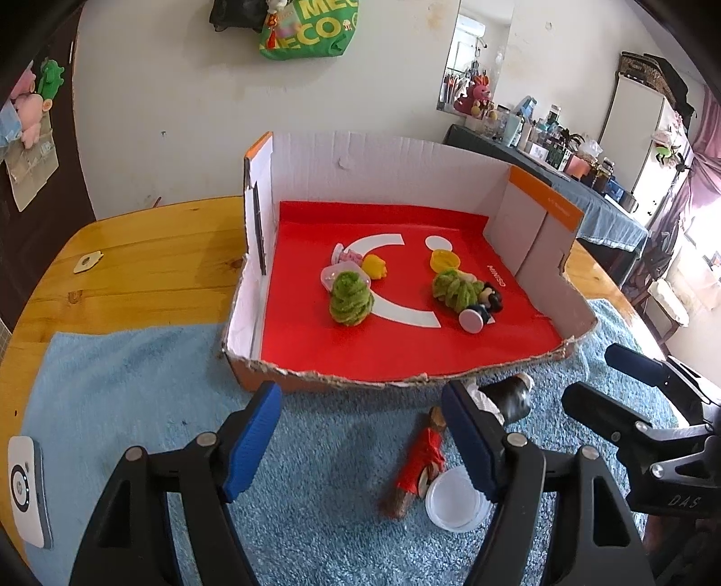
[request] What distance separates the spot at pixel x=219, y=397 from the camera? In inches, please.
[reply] 6in
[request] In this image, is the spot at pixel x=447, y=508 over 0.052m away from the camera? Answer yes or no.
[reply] yes
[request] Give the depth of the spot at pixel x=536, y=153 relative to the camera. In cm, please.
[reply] 93cm
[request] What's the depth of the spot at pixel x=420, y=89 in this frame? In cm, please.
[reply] 91cm
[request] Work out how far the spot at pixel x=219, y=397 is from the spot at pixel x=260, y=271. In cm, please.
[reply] 11cm
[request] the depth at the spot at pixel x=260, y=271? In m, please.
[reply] 0.23m
